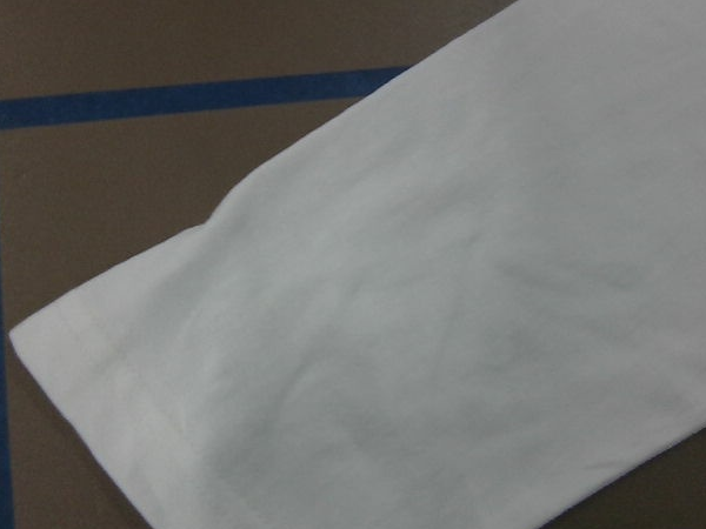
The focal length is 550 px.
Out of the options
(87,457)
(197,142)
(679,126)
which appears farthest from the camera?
(679,126)

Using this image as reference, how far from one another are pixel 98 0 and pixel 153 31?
21 millimetres

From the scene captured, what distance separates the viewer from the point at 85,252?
0.159 m

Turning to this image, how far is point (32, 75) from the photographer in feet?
0.554

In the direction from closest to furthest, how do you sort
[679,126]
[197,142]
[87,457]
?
1. [87,457]
2. [197,142]
3. [679,126]

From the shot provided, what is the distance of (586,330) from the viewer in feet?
0.573

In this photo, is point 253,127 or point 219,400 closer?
point 219,400

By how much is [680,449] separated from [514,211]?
0.091 metres

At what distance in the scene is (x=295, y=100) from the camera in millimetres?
180

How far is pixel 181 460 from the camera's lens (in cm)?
14.9

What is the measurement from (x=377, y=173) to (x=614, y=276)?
0.280 ft

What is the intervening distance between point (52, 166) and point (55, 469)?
8.7cm

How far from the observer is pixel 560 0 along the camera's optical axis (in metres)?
0.203

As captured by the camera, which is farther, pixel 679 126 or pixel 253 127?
pixel 679 126

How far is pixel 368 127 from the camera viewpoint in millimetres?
181

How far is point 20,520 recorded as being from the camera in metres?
0.142

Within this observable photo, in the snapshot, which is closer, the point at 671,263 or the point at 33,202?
the point at 33,202

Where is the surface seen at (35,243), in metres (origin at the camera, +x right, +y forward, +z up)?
(-0.092, 0.158, 0.006)

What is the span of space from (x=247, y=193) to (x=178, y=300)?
0.127 feet

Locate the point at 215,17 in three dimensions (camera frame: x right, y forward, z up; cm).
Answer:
(-4.6, 18.2, 8.2)

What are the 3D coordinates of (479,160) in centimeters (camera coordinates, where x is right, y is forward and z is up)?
(4.2, 18.3, 3.5)

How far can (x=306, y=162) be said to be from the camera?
175mm

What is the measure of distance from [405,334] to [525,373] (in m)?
0.039
